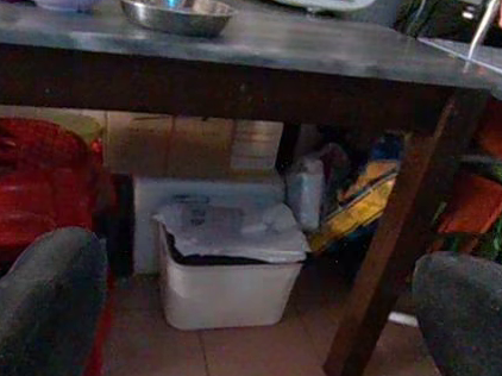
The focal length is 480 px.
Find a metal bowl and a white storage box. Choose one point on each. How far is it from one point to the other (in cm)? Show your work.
Metal bowl: pixel (173, 12), depth ≈ 56.8 cm
White storage box: pixel (239, 294), depth ≈ 111.9 cm
Gap in the image plane ≈ 41.6 cm
Depth gap = 111.9 − 56.8 = 55.1 cm
Straight-line distance = √(gap in the image plane² + depth gap²) = √(41.6² + 55.1²) = 69.0 cm
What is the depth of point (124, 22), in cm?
60.3
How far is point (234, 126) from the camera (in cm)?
118.1
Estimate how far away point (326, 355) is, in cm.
116.9
